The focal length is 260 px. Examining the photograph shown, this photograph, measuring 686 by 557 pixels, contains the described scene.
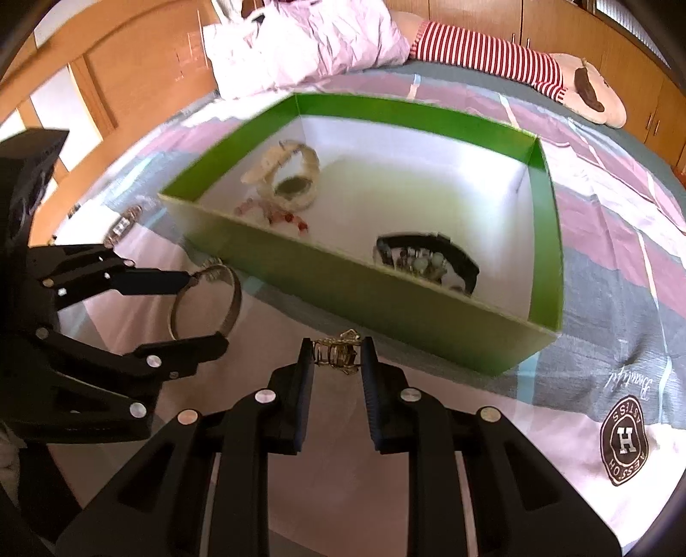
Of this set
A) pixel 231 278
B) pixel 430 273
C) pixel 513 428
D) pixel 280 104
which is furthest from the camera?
pixel 280 104

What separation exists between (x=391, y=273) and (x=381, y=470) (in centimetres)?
11.0

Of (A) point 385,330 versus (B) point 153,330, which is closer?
(A) point 385,330

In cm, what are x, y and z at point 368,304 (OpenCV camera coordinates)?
(1.6, 1.3, 13.8)

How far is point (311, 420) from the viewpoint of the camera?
139 millimetres

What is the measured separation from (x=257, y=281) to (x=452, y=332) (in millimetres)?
143

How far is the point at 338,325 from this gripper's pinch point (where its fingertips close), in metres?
0.04

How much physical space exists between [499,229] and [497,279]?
5.6 cm

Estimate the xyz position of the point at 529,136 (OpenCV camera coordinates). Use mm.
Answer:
(175, -131, 168)

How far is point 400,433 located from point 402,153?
0.27 m

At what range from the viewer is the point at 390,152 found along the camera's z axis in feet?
0.88

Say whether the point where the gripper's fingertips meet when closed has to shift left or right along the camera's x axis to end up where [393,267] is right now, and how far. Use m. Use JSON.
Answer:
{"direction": "right", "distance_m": 0.032}

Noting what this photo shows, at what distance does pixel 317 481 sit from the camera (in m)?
0.12

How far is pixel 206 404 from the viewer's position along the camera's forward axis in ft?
0.48

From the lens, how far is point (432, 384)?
141 millimetres

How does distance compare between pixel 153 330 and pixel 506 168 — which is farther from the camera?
pixel 506 168

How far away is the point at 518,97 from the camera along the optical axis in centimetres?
42.0

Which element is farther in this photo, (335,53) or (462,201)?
(335,53)

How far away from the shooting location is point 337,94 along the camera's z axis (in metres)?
0.23

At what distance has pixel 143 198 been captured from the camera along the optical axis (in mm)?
305

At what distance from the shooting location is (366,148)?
277mm

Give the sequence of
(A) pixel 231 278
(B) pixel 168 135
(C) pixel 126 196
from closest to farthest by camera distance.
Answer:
1. (A) pixel 231 278
2. (C) pixel 126 196
3. (B) pixel 168 135

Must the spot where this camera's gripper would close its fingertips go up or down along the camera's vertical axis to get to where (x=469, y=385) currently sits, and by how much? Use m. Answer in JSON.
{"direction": "down", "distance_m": 0.028}

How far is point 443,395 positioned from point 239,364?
131mm

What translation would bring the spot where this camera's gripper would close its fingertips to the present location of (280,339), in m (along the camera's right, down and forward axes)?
(-0.039, 0.003, 0.040)

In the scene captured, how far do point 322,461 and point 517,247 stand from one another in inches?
8.47

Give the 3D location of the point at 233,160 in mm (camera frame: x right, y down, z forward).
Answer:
(-103, -117, 226)
